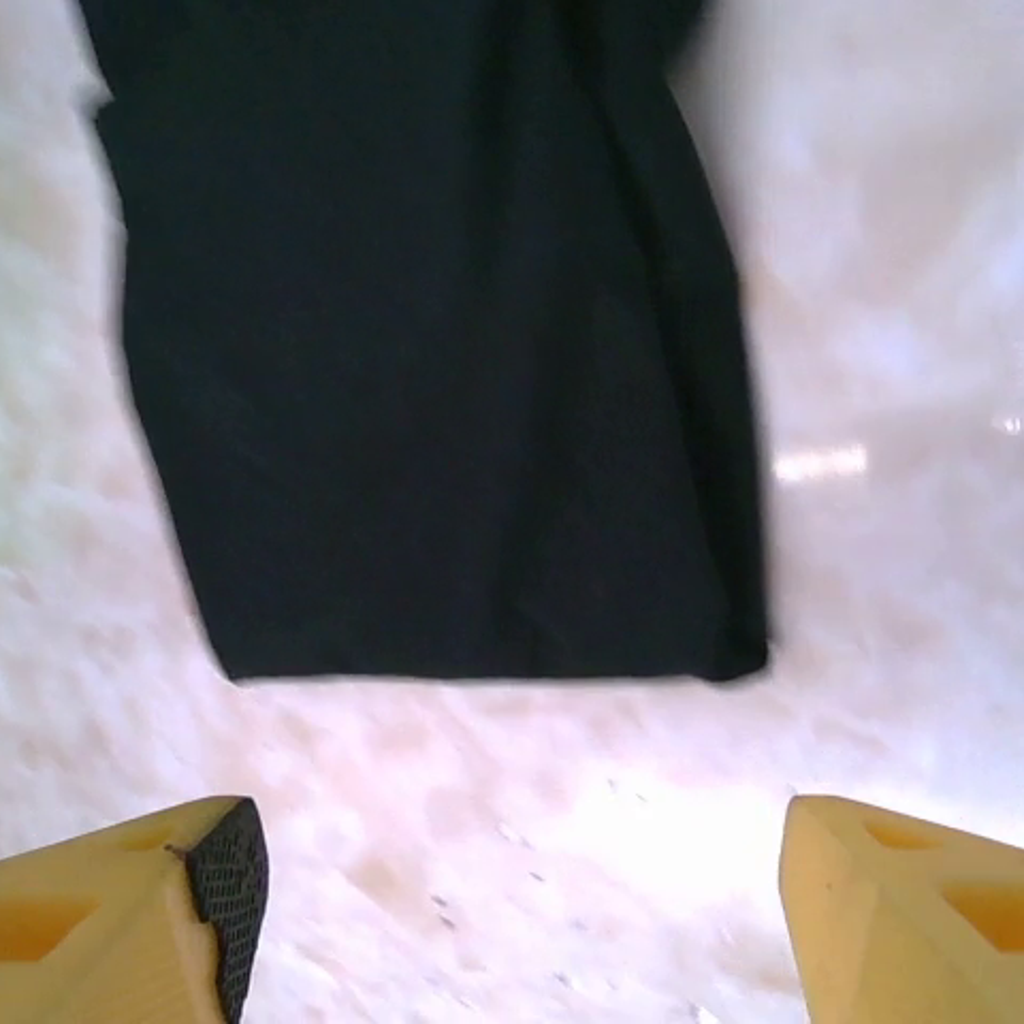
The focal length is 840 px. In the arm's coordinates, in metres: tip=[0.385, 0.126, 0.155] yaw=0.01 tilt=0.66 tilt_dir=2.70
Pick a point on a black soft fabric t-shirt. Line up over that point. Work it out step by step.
Black soft fabric t-shirt: pixel (434, 336)
Going straight down, the gripper lands at: (846, 577)
Gap right in the image ≈ -0.115 m
Gap up in the image ≈ 0.061 m
Image right, in the arm's axes = (cos(yaw), sin(yaw)) = (cos(0.01), sin(0.01)) = (1.000, 0.010)
Image up, in the arm's axes = (-sin(yaw), cos(yaw)) = (-0.010, 1.000)
Move = gap right × image right + gap up × image up = -0.115 × (1.000, 0.010) + 0.061 × (-0.010, 1.000) = (-0.116, 0.060) m
Goal = tip + move = (0.385, 0.126) + (-0.116, 0.060) = (0.269, 0.186) m
Distance to move = √((-0.116)² + 0.060²) = 0.131 m
Lined up to begin with (within 0.02 m)? 0.131 ≥ 0.02, so no
